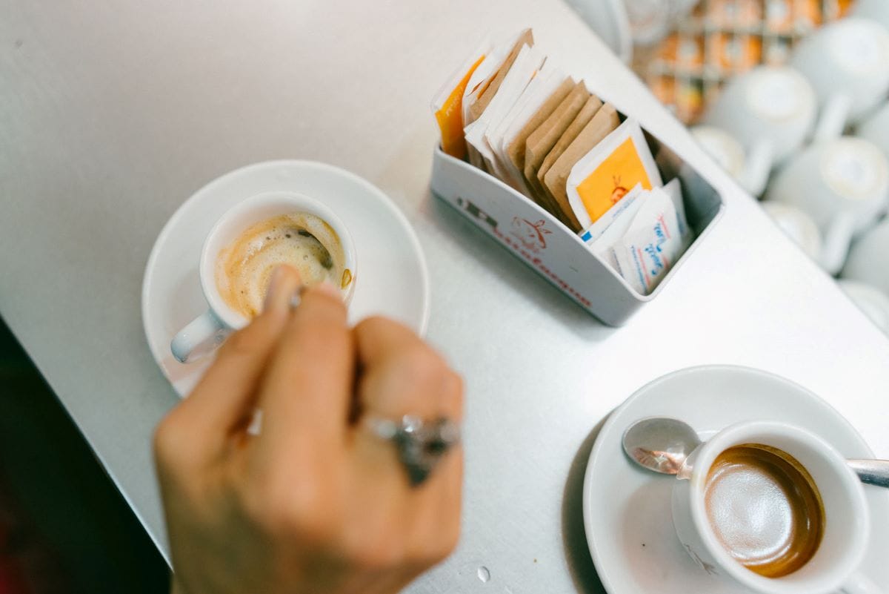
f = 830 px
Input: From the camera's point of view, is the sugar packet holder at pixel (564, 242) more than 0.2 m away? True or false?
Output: True
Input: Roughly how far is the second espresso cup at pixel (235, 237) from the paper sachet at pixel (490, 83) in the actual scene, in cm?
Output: My estimate is 11.8 cm.
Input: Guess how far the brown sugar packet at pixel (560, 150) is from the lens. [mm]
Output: 328 mm.
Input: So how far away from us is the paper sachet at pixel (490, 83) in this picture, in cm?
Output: About 33.1 cm.
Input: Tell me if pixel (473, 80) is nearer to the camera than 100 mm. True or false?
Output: False
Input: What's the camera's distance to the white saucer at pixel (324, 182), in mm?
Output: The depth is 367 mm.
